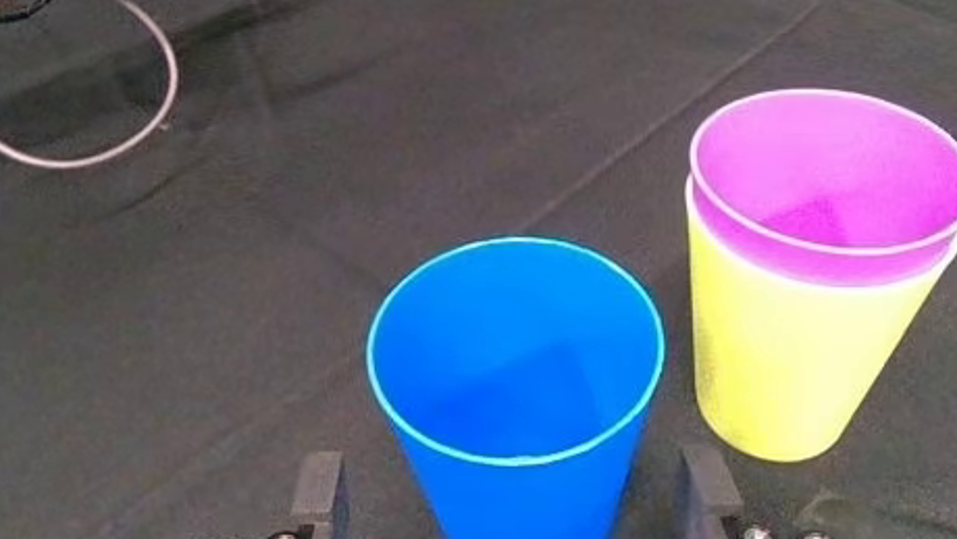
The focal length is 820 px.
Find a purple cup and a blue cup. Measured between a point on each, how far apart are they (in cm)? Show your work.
Purple cup: at (833, 188), depth ≈ 22.7 cm
Blue cup: at (519, 346), depth ≈ 22.1 cm
Difference across the image ≈ 9.8 cm
Depth difference = 22.7 - 22.1 = 0.6 cm
Straight-line distance = √(difference across the image² + depth difference²) = √(9.8² + 0.6²) = 9.8 cm
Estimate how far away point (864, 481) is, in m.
0.23
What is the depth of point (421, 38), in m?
0.45
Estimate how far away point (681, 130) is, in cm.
36.6
